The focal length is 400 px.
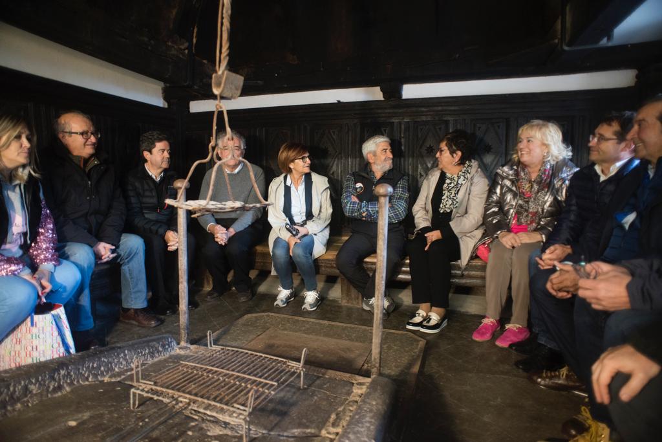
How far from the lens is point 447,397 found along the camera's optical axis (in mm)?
2334

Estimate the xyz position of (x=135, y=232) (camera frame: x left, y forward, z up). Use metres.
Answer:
(1.85, 3.74, -0.10)

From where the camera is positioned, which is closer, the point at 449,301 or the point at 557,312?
the point at 557,312

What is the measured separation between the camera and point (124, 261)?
3.42 metres

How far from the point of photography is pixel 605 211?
233 cm

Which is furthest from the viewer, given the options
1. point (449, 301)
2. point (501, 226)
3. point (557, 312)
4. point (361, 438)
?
point (449, 301)

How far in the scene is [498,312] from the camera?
3197 mm

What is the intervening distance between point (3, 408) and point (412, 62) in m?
4.06

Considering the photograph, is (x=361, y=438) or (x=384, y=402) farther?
(x=384, y=402)

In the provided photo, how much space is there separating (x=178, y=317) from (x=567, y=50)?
156 inches

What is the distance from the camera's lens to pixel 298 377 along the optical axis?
2.28 metres

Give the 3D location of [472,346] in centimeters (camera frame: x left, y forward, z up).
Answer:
(-108, 301, -95)

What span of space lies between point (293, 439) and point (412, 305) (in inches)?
96.0

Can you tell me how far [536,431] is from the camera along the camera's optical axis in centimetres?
200

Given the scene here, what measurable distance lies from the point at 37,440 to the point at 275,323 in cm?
191

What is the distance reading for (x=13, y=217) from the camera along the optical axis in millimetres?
2537

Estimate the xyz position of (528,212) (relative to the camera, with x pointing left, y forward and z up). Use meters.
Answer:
(-1.61, 3.22, 0.07)

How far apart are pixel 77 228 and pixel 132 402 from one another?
1.83 metres

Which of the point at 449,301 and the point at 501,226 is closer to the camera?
the point at 501,226

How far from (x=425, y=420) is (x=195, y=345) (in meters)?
1.50

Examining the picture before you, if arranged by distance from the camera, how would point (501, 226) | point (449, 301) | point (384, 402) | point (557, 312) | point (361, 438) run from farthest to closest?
point (449, 301) > point (501, 226) > point (557, 312) > point (384, 402) > point (361, 438)

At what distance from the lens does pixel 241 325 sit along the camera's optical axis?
338 centimetres

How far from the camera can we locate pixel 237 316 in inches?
142
